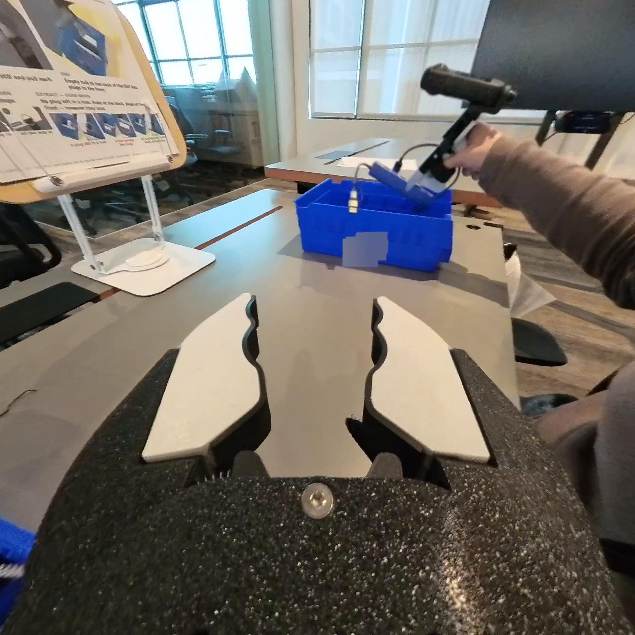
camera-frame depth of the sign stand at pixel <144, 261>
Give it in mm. approximately 503 millimetres
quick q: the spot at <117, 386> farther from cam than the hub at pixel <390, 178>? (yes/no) no
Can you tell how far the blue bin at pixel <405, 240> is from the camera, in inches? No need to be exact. approximately 18 inches
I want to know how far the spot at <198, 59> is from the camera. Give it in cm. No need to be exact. approximately 398 centimetres
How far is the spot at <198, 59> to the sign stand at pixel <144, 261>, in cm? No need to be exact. approximately 532 centimetres
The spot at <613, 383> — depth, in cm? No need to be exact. approximately 19 centimetres
